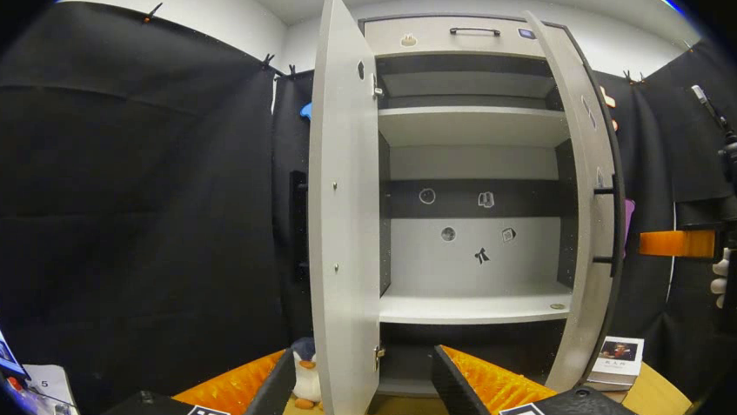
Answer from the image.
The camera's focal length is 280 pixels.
What's nearer the camera in this picture, the grey cabinet located at 469,43 or the penguin toy located at 305,374?
grey cabinet
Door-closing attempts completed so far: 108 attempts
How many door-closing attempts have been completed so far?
108 attempts
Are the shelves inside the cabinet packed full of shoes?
No, they aren't.
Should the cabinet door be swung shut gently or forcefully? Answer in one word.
Gently
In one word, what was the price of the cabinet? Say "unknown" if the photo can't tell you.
Unknown
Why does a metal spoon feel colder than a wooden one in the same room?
Metal conducts heat away from your hand faster than wood does.
